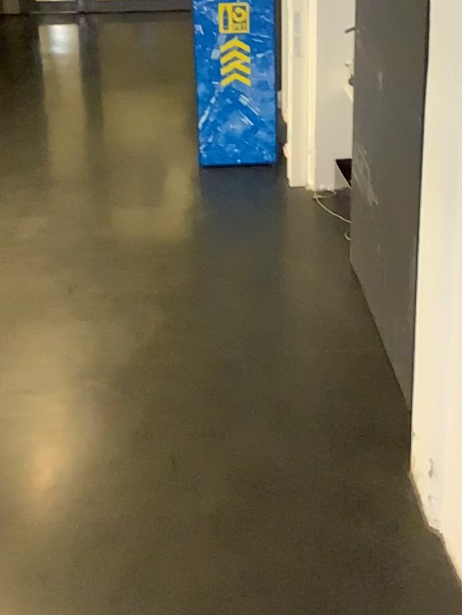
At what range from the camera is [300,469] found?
272cm

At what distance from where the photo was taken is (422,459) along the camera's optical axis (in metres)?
2.55

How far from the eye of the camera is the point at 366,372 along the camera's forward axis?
3152mm

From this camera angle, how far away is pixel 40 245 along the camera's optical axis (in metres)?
4.02

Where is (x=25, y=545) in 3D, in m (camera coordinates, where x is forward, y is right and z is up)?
(2.48, -0.46, -0.53)

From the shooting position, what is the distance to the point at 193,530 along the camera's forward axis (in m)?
2.52

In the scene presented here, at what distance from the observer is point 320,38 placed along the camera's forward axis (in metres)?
4.35

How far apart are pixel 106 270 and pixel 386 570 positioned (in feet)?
5.81

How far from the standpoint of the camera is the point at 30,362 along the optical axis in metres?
3.24

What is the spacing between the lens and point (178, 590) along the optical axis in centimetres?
234

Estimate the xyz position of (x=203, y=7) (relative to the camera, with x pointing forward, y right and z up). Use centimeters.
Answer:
(453, -12, 129)

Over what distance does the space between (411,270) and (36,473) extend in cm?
106

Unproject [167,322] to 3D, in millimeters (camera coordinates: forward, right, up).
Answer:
(3458, -200, -45)

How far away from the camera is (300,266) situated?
3.82 meters
